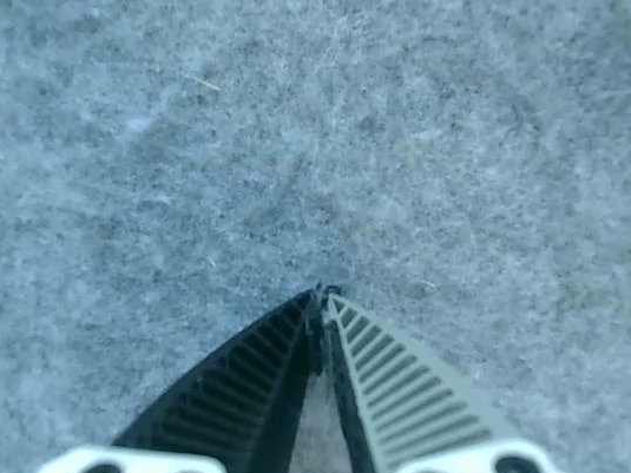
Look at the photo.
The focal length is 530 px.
depth from camera for the spot at pixel (587,182)

11.2 cm

Estimate how far the spot at pixel (587,182) lies from the spot at pixel (524,149) in the physical scene.

1.5 cm

What's the depth to the spot at pixel (15,109)?

12.1 cm

For this image, is the spot at pixel (6,209) less than 6 cm away from the camera? (yes/no)

No

Using depth, how far is the spot at pixel (316,183) from the spot at pixel (15,109)?

6.9 cm

What's the depth to the spot at pixel (316,183)?

11.6 cm

At what distance from the camera does the spot at pixel (486,280) appear?

11.6 cm

The spot at pixel (329,194) — depth?

11.6 cm

